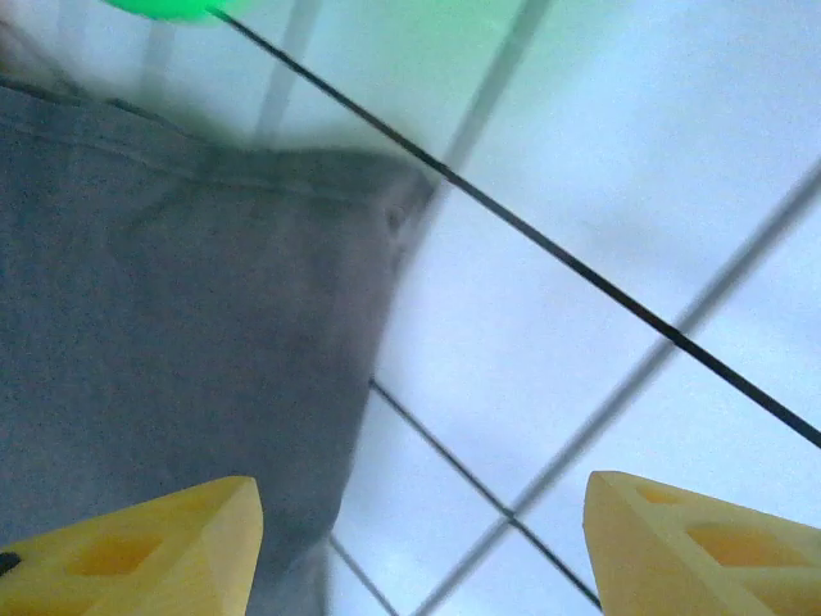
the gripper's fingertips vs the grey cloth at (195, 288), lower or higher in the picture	Lower.
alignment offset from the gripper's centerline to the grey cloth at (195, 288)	4.4 inches to the left, 1.2 inches down.
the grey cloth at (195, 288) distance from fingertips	8.0 inches.
